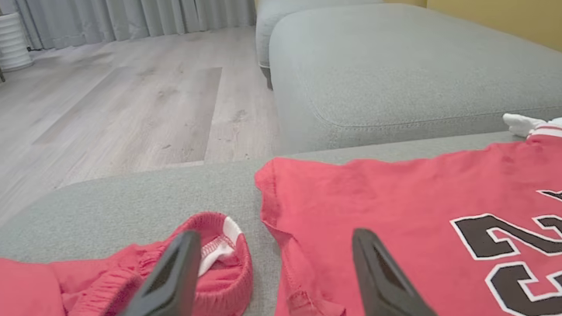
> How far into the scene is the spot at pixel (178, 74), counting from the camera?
It's roughly 225.6 cm from the lens.
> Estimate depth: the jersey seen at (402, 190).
Around 31.0 cm.
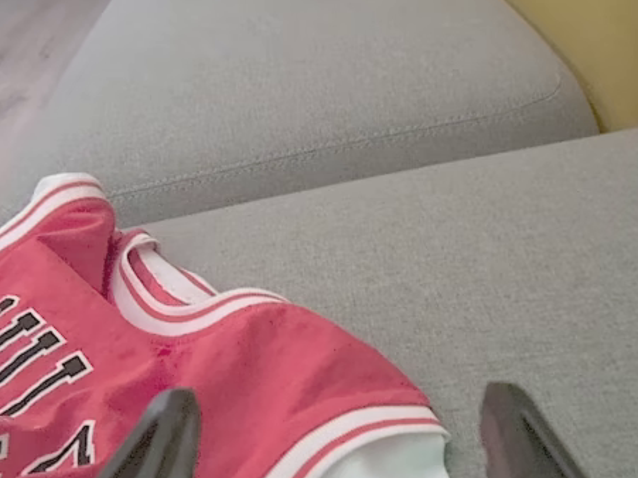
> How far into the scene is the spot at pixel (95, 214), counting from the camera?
It's roughly 38.4 cm from the lens.
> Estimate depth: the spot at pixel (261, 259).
Around 38.4 cm.
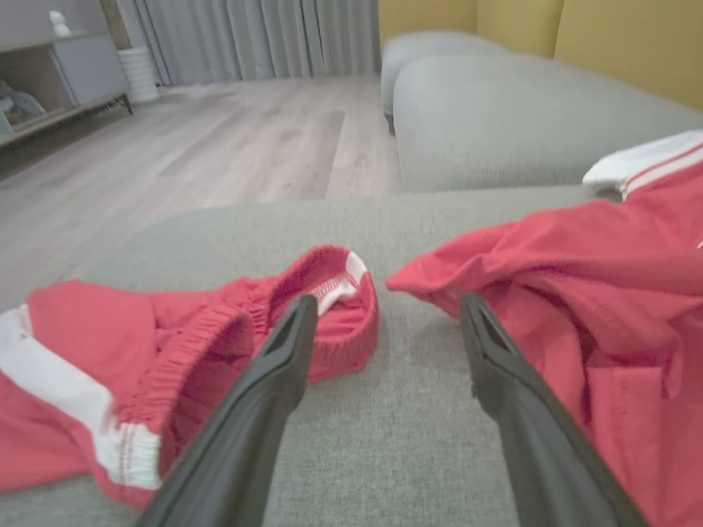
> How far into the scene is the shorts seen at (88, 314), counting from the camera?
It's roughly 22.0 cm from the lens.
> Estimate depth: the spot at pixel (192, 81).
Around 345.5 cm.
